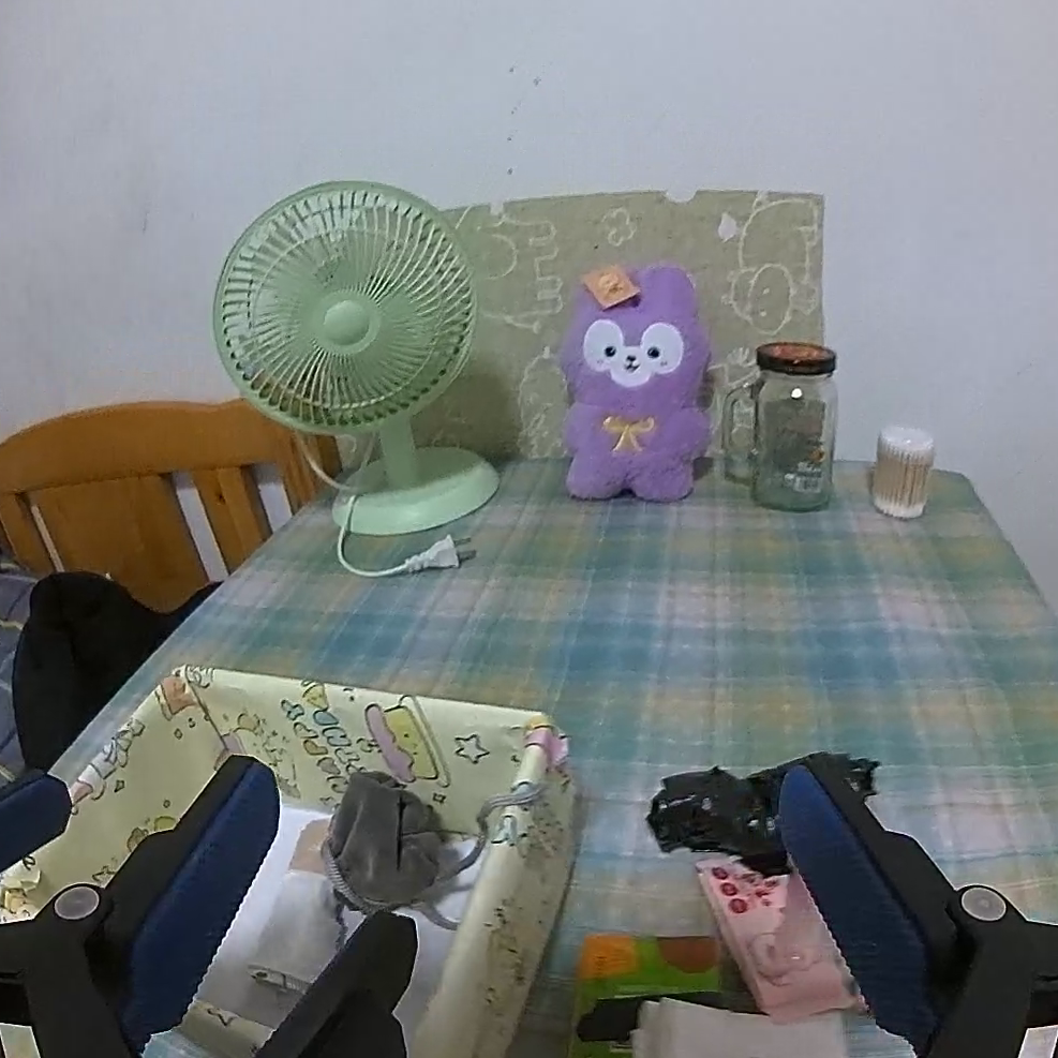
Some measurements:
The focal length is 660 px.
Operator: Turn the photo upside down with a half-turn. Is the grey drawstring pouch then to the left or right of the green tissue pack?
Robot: right
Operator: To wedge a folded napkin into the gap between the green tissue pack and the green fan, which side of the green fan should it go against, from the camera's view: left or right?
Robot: right
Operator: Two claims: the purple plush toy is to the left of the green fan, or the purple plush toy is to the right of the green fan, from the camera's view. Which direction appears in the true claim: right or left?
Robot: right
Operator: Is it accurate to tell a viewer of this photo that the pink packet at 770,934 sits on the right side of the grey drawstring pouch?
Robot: yes
